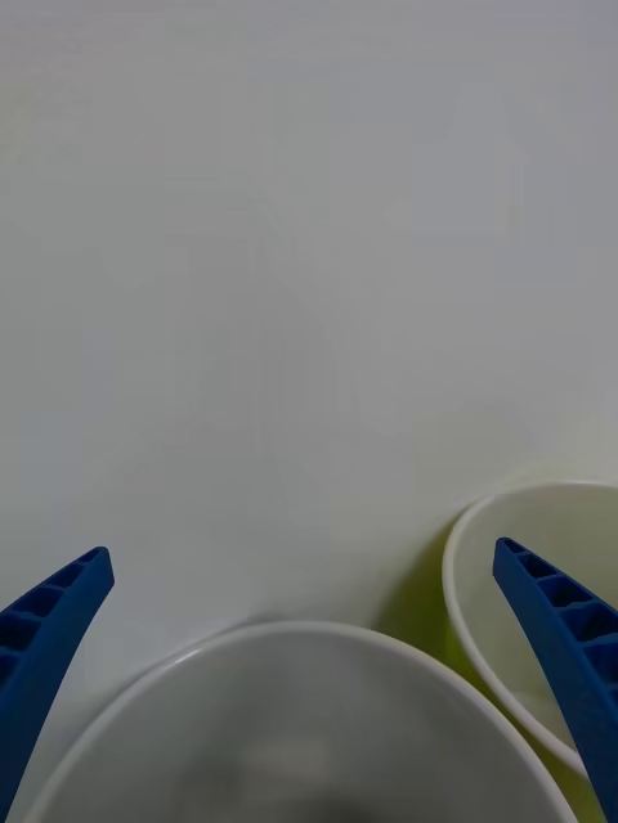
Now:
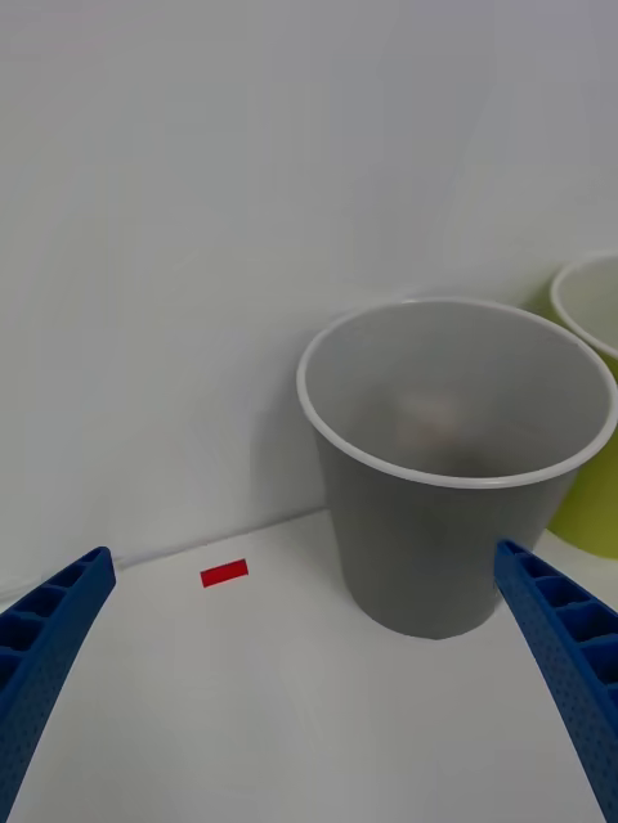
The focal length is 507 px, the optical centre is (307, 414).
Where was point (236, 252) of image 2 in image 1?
out of view
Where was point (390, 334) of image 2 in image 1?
[211, 697]
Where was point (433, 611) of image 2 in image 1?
out of view
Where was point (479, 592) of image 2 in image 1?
out of view
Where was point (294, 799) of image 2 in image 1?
out of view
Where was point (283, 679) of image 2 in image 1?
out of view
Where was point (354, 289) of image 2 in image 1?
[132, 661]
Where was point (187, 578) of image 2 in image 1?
out of view
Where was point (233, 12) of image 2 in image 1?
out of view
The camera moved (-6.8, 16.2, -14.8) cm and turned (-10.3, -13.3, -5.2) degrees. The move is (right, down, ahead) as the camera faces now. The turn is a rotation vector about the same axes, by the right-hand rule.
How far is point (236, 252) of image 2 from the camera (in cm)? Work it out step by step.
Same point in image 1: out of view, so can't triangulate
Depth by eye ~ 35.6 cm
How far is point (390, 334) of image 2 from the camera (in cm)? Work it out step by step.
Same point in image 1: (211, 697)
Lens distortion: small
Corrected for the turn = (211, 697) rotated by (10.3, 13.3, 5.2) degrees = (314, 579)
Parallax in y = 579 - 334 = 245 px
Pixels from centre = 579 - 414 = 165 px
Depth = (focal length * move down - pixels from centre * move ahead) / parallax = (507 * 16.2 - 165 * (-14.8)) / 245 = (8213.4 - (-2442)) / 245 = 10655.4 / 245 = 43.5 cm
